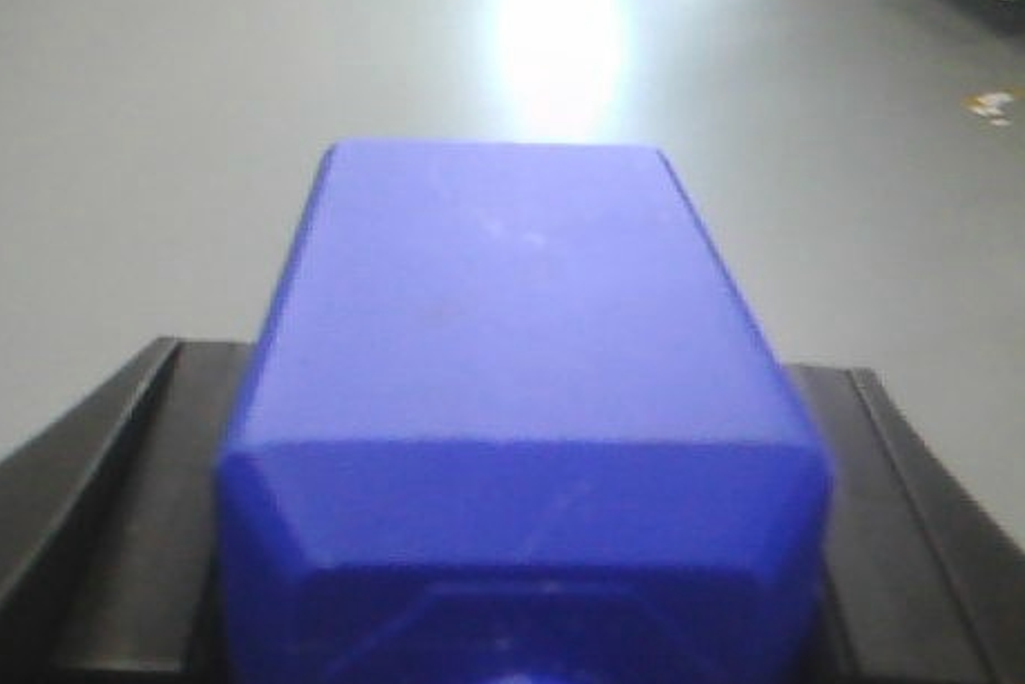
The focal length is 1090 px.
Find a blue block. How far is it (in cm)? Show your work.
Location: (525, 477)
Edge pixels: (219, 460), (827, 460)
Size in the image = 827 − 219 = 608 px
Physical size ≈ 4.4 cm
Depth = focal length × physical size ÷ size in the image = 1090 × 4.4 ÷ 608 = 7.9 cm
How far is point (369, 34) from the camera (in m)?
2.341
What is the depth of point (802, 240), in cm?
173.6
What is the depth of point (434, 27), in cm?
236.7
